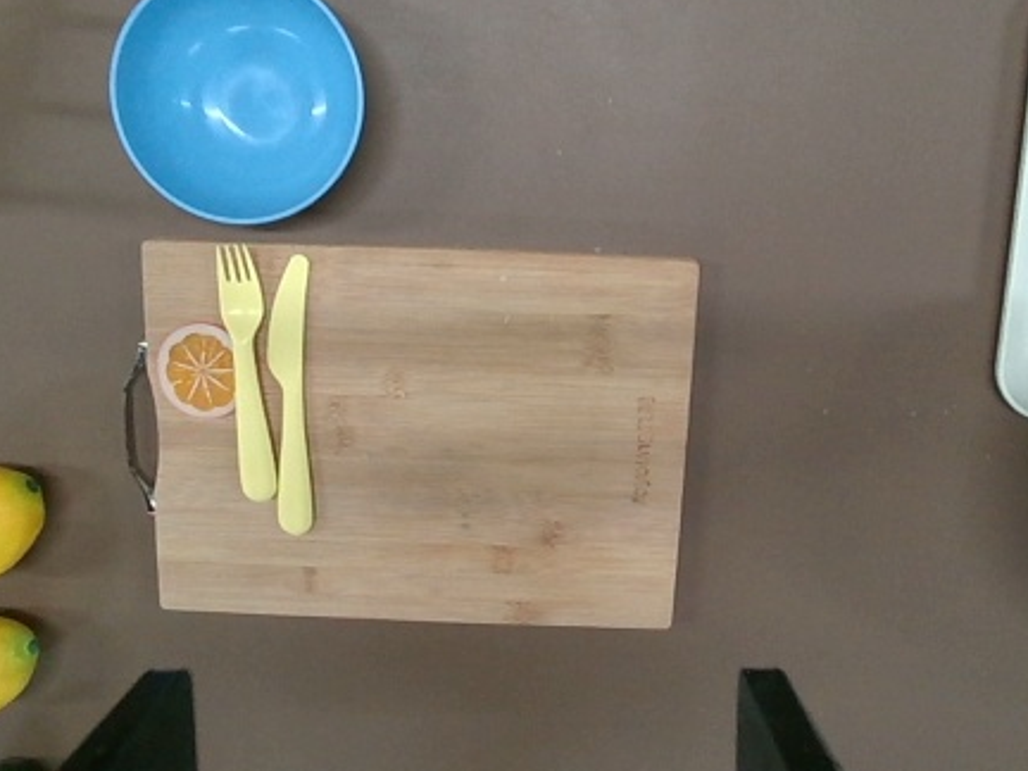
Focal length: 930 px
**Question:** Would the robot find the orange at pixel 193,367 narrow enough for its fingers, which open to 6 cm?
**Answer:** Yes.

**Question:** Which direction must the orange at pixel 193,367 be moved, horizontally, to be centred in the photograph?
**Answer:** Right.

